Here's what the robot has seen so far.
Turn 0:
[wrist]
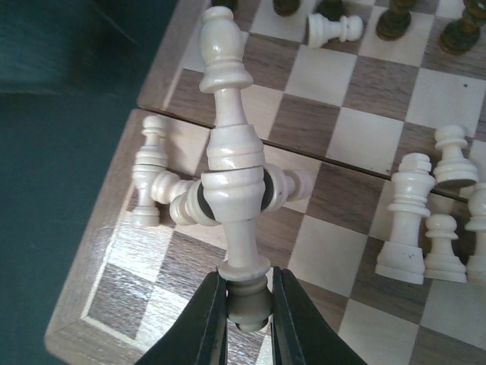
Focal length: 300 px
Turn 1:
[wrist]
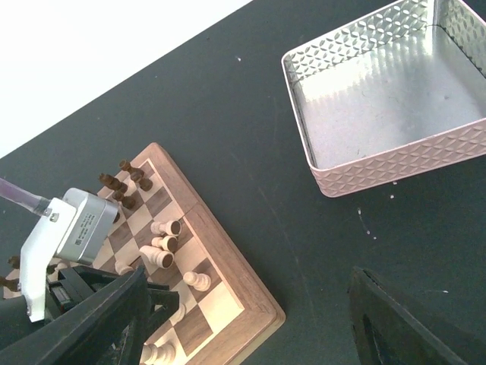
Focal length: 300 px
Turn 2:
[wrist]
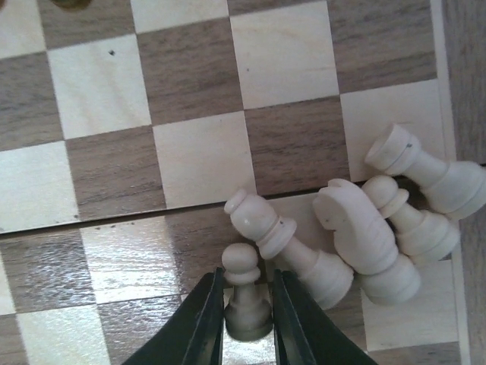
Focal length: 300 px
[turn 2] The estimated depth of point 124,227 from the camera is 10.1 centimeters.
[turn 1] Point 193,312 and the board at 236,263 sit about 5.8 centimeters from each other.
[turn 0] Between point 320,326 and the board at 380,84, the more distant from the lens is the board at 380,84.
